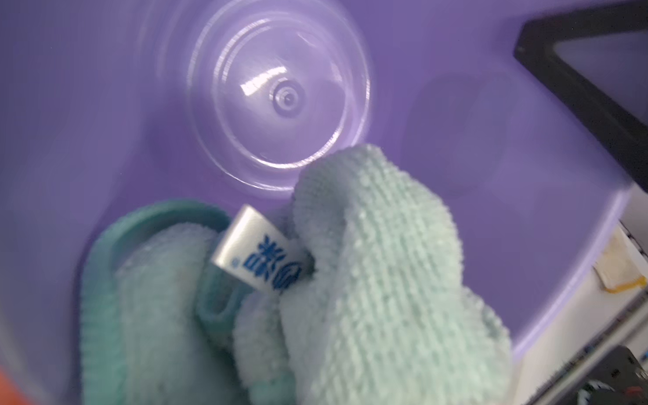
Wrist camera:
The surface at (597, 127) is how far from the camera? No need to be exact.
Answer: 0.11 metres.
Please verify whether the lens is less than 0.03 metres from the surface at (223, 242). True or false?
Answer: False.
